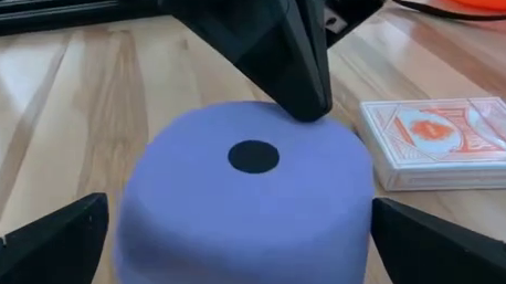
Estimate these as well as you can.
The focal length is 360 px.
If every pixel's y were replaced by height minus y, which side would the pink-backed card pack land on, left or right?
Right
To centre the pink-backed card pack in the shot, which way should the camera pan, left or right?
Right
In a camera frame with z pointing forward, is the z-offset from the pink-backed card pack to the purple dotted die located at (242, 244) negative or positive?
Negative
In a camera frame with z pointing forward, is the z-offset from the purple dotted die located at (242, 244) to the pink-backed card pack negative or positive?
Positive
